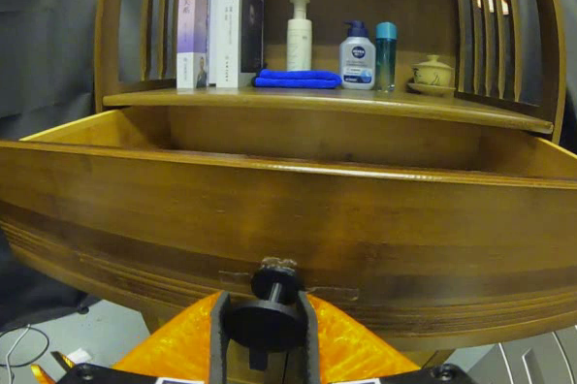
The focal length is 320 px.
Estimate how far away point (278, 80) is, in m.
0.469
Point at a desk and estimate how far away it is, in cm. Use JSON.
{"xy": [467, 110], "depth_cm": 28.1}
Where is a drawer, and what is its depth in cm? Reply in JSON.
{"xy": [312, 238], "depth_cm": 14.7}
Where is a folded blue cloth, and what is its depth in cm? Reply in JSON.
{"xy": [297, 75], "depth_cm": 47.1}
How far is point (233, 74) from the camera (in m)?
0.448
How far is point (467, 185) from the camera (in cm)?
12.4
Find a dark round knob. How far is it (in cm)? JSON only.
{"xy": [267, 319], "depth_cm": 11.8}
